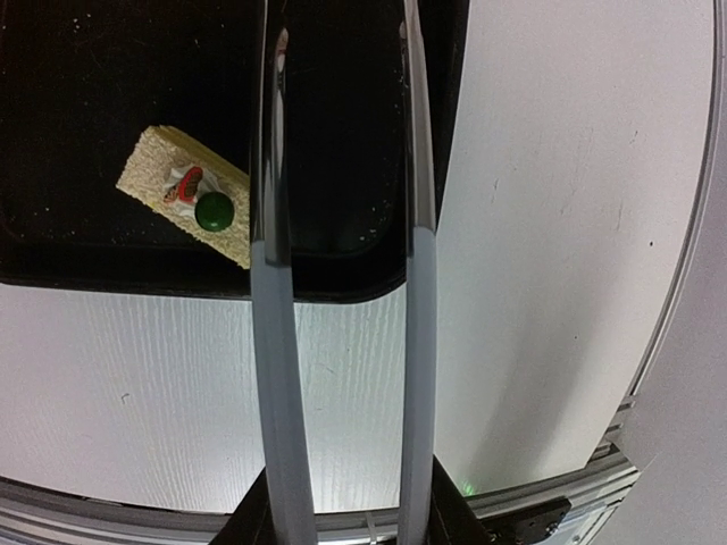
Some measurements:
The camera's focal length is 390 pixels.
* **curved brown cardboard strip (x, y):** curved brown cardboard strip not visible
